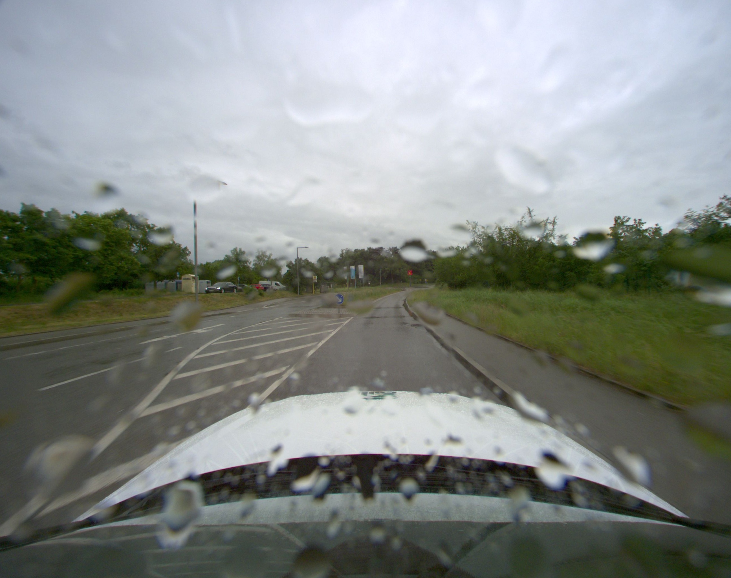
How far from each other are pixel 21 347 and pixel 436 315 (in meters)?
13.9

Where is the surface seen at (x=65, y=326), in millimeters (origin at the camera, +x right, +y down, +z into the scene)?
(-11294, 1436, 10132)

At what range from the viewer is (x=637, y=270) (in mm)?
13719

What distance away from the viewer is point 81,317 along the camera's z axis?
12046mm

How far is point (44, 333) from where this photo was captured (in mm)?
9127

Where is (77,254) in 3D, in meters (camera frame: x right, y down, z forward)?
(-19.97, -2.22, 18.66)

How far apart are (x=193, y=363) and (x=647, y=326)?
907 cm

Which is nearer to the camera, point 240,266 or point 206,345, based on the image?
point 206,345

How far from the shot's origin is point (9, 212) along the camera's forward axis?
16.2 m

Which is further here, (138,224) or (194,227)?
(138,224)

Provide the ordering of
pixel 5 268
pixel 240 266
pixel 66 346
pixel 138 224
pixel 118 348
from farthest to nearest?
pixel 240 266
pixel 138 224
pixel 5 268
pixel 66 346
pixel 118 348

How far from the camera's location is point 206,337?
28.0ft

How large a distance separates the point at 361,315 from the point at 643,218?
28338 millimetres

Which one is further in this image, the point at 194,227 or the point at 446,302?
the point at 194,227

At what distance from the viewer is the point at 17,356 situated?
6.35 meters

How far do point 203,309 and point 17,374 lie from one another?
14.7 m

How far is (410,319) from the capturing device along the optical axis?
13.1m

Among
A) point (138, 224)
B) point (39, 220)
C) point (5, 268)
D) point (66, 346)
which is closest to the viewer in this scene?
point (66, 346)

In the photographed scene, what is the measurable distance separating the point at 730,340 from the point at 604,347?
1778 millimetres

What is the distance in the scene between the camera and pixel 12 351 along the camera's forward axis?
6.96 metres

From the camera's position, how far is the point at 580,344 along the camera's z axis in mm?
4914

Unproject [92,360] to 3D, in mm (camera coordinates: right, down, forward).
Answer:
(-5954, 1550, 5853)

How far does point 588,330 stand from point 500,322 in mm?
3014
